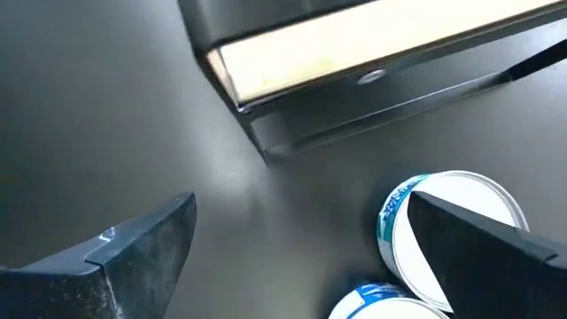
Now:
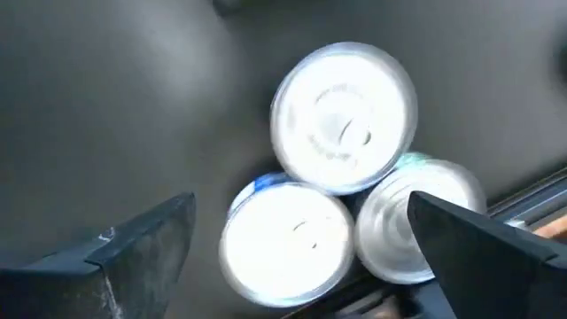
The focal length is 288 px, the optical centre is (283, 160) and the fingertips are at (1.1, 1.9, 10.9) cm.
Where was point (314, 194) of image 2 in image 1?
[428, 312]
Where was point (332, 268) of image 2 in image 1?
out of view
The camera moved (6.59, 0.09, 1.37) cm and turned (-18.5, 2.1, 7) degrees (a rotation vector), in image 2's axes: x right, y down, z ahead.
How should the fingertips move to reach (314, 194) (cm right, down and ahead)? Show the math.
In image 1: (428, 312)
Lens distortion: small
Without the rotation = (428, 312) rotated by (18.5, -2.1, -7) degrees = (412, 191)
Parallax in x = 412 − 314 = 98 px
Pixels from centre = 412 − 283 = 129 px
Depth = (focal length × move right − pixels from centre × move ahead) / parallax = (288 × 6.59 − 129 × 1.37) / 98 = (1897.92 − 176.73) / 98 = 1721.19 / 98 = 17.6 cm
Right of the camera = (x − centre x) × depth / focal length = (314 − 283) × 17.6 / 288 = 1.9 cm
Down from the camera = (y − centre y) × depth / focal length = (194 − 160) × 17.6 / 288 = 2.1 cm
From the fingertips = (right, down, depth) − fingertips = (1.9, 2.1, 17.6) − (1.1, 1.9, 10.9) = (0.8, 0.2, 6.7) cm
If I closed now, would that point be between the fingertips? no
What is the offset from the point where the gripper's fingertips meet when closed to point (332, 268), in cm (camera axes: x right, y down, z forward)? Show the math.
In image 1: out of view, so can't triangulate
Estimated depth ≈ 20.1 cm
Right of the camera = (x − centre x) × depth / focal length = (332 − 283) × 20.1 / 288 = 3.4 cm
Down from the camera = (y − centre y) × depth / focal length = (268 − 160) × 20.1 / 288 = 7.5 cm
From the fingertips = (right, down, depth) − fingertips = (3.4, 7.5, 20.1) − (1.1, 1.9, 10.9) = (2.3, 5.6, 9.2) cm
If I closed now, would that point be between the fingertips? no
